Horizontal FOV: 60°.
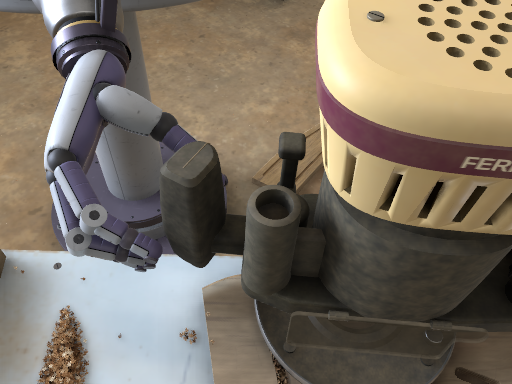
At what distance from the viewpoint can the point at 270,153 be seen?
5.292 feet

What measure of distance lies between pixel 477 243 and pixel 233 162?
1374mm

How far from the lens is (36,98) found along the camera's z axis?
175.1 centimetres

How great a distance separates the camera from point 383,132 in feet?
0.541

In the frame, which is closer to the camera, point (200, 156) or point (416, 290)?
point (416, 290)

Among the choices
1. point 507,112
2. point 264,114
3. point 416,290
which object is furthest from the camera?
point 264,114

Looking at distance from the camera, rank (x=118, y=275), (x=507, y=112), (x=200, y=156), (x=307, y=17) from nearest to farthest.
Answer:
(x=507, y=112) → (x=200, y=156) → (x=118, y=275) → (x=307, y=17)

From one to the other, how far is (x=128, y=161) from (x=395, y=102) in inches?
41.97

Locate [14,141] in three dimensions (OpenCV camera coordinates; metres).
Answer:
(-0.868, -0.181, 1.600)

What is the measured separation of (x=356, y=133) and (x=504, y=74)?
5.7 cm

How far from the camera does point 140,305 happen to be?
1.325 ft

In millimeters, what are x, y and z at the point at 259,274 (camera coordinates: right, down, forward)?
(2, 52, 281)

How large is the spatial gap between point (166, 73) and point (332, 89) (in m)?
1.821

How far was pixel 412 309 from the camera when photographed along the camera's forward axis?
0.885 ft

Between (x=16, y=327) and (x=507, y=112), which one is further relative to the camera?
(x=16, y=327)

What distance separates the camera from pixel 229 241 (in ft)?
1.065

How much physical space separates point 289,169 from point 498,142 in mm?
193

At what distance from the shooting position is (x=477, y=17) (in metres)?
0.188

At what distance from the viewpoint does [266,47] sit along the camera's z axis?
2037 millimetres

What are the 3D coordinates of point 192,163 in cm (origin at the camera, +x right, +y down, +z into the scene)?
(-3.9, -1.8, 27.6)

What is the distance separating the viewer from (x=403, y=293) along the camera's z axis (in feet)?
0.835

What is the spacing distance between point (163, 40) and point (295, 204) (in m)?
1.974

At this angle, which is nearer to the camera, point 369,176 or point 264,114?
point 369,176
